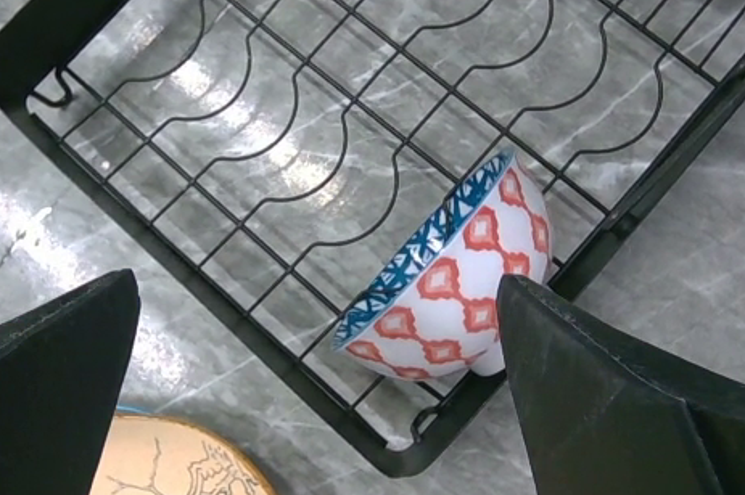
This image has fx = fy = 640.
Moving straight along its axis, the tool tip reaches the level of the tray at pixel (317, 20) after 24 centimeters.
